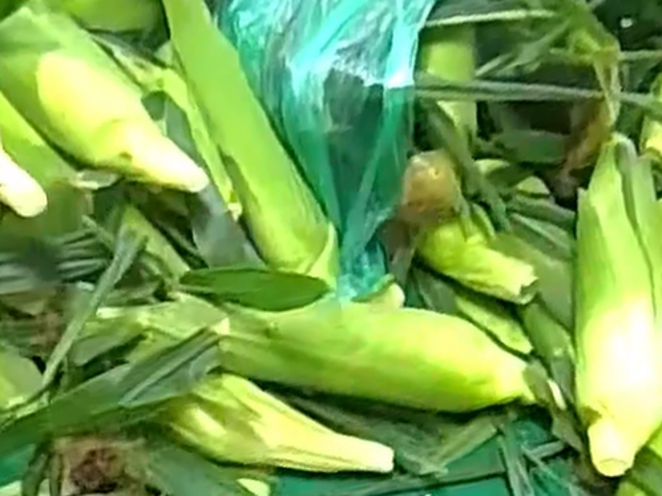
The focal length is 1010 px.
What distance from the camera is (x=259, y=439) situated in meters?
0.593

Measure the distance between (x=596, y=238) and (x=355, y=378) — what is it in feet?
0.615

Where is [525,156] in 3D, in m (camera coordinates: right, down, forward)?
(0.140, -0.065, 0.734)

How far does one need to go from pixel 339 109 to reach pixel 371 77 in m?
0.030

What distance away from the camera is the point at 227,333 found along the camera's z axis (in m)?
0.593

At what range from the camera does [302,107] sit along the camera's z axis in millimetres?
665

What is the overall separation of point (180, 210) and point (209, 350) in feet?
0.412

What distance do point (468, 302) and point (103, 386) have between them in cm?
28.0

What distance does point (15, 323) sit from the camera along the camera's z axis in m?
0.634

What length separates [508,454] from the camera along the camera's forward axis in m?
0.618

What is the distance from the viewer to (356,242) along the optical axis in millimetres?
711

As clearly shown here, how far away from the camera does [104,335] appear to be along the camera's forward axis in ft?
1.960

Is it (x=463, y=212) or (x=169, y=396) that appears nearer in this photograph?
(x=169, y=396)

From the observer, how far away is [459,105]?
67.4 centimetres

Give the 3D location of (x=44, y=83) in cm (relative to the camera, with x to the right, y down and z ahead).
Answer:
(-18.2, -10.4, 63.9)

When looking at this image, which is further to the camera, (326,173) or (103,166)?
(326,173)

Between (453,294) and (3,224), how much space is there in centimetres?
31.3

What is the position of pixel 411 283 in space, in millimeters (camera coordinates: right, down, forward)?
(58, 26, 731)

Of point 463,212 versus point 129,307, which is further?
point 463,212

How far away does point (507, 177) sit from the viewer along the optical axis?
0.755 m
